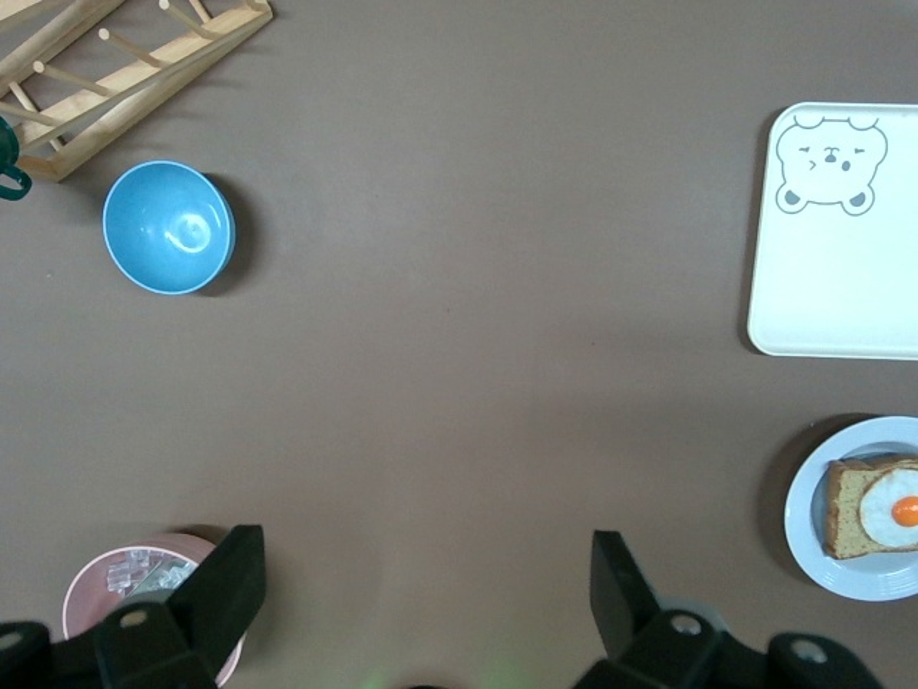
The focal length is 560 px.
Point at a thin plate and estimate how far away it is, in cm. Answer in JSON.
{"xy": [834, 283], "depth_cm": 60.4}
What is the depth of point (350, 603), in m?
0.682
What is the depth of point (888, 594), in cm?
63.1
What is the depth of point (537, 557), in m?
0.665
